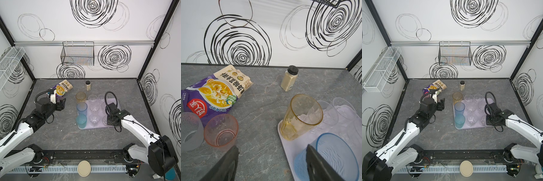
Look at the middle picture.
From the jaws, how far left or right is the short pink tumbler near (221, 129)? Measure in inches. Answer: Left by 6.0 in
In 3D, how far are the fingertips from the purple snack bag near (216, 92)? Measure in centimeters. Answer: Approx. 34.0 cm
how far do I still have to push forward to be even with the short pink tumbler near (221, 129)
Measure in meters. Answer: Approx. 0.165 m
